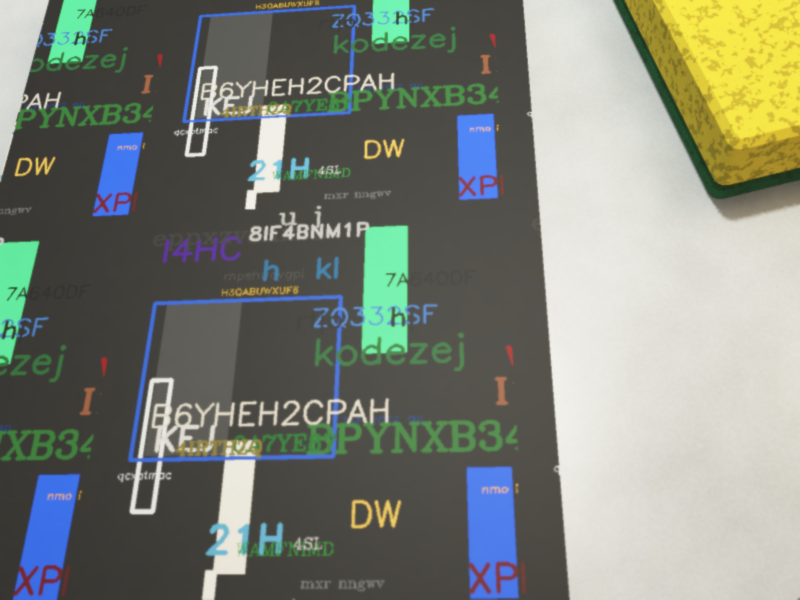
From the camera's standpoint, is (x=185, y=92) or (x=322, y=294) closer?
(x=322, y=294)

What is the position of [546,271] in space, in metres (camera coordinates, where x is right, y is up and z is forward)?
(0.041, 0.008, 0.243)

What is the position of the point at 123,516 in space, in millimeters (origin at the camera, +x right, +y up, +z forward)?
(-63, -50, 197)

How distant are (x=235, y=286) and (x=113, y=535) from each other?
0.220ft

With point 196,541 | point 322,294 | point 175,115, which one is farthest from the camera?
point 175,115

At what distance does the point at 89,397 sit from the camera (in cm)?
21.2

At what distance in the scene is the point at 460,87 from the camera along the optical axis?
24.6cm

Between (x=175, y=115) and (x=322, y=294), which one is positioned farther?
(x=175, y=115)

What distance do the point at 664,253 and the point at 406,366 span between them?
86mm

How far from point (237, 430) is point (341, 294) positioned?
43 mm

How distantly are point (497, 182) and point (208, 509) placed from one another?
0.364 feet

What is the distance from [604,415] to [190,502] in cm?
10.5

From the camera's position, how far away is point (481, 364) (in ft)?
0.675

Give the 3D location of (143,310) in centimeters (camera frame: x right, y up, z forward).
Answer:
(-6.6, -0.3, 22.2)

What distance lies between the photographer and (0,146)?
0.283m

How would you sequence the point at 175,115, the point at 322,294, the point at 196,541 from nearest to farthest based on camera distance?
the point at 196,541 < the point at 322,294 < the point at 175,115

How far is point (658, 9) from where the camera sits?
0.252 meters

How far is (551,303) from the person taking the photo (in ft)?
0.781

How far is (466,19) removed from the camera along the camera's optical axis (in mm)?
258

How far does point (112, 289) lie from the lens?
22.5 cm

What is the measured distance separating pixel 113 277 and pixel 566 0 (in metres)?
0.174

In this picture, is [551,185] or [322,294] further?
[551,185]

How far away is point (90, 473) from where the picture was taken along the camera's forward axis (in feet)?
0.664
